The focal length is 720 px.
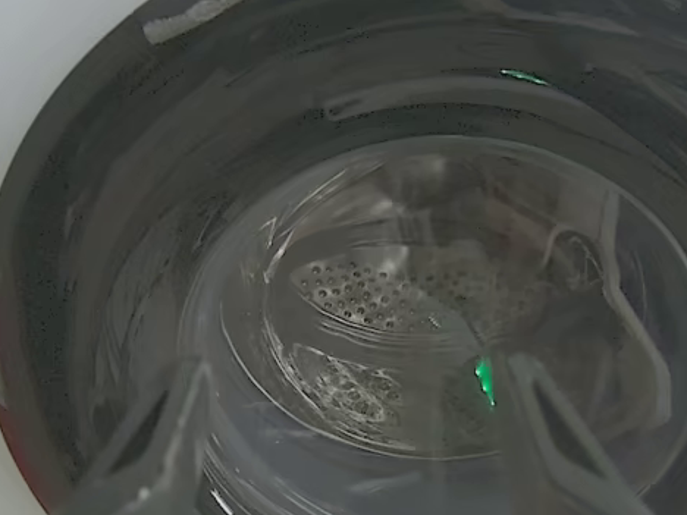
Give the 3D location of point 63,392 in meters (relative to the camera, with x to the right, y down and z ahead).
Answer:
(-0.163, 0.079, 0.418)

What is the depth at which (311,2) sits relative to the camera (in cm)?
31.2

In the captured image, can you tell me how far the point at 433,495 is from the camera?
0.49 meters

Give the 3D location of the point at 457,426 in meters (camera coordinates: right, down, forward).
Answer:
(0.078, 0.115, 0.481)

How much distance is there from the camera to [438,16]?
1.030 feet

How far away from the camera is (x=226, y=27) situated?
0.32 meters

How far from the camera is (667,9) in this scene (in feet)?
0.99

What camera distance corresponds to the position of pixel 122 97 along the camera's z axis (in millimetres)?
335

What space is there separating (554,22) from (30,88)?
249 millimetres

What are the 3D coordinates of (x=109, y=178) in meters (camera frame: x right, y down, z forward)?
(-0.113, -0.038, 0.358)

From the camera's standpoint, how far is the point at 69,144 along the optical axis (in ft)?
1.14

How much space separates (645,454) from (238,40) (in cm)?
33.0

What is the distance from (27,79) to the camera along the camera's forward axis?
0.36 meters

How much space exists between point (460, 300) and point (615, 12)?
190 mm

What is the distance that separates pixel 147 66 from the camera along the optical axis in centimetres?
32.7
